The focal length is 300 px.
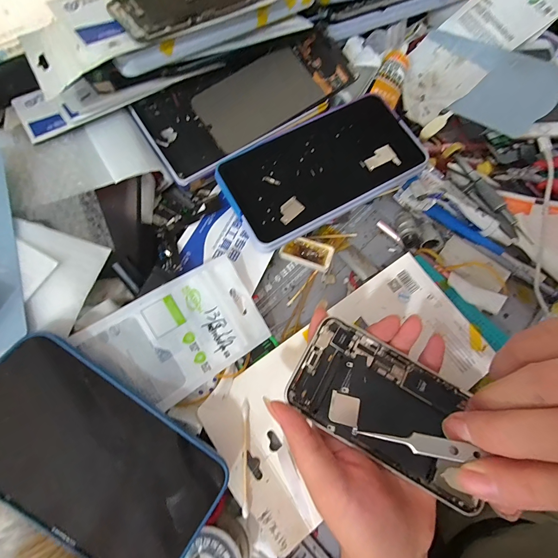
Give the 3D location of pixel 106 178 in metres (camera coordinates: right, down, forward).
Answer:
(-0.148, -0.086, 0.255)

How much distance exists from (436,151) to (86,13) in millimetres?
346

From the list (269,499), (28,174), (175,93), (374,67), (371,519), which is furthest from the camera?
(374,67)

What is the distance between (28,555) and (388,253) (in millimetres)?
340

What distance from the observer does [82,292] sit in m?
0.217

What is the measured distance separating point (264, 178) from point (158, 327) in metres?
0.165

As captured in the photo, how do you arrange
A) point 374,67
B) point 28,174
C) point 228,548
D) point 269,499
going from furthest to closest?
1. point 374,67
2. point 28,174
3. point 269,499
4. point 228,548

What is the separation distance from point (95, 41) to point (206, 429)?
0.306 metres

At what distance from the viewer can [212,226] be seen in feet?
0.910

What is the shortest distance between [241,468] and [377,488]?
9.7 centimetres

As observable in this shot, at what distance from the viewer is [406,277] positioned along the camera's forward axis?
0.895ft

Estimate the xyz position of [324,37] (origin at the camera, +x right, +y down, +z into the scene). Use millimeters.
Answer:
(48, -257, 316)

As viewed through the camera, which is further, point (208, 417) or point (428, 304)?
point (428, 304)

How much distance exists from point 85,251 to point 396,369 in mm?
247

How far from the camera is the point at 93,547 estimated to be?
0.565ft

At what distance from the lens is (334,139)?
0.298 metres

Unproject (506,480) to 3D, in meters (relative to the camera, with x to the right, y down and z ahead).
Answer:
(0.100, 0.088, 0.130)

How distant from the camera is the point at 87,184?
0.250m

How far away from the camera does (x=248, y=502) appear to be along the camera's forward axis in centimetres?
20.8

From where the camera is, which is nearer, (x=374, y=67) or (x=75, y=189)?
(x=75, y=189)

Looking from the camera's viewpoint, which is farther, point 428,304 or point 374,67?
point 374,67

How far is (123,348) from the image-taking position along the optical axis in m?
0.216

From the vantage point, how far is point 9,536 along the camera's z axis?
0.175 m
